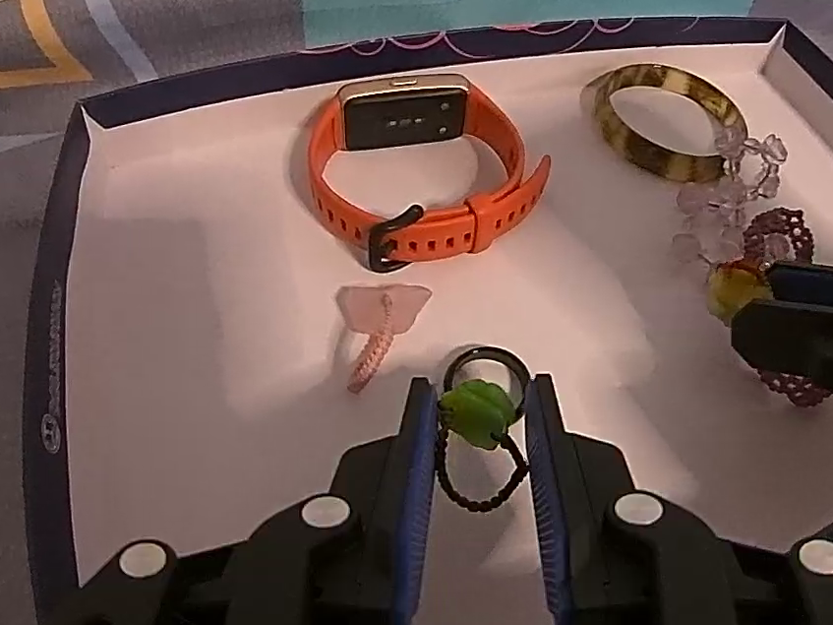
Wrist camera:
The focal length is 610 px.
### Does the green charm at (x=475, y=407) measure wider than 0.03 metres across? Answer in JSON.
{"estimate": false}

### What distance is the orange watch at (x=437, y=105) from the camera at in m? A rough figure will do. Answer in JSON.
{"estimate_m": 0.19}

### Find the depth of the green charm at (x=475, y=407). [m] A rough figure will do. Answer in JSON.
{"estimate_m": 0.12}

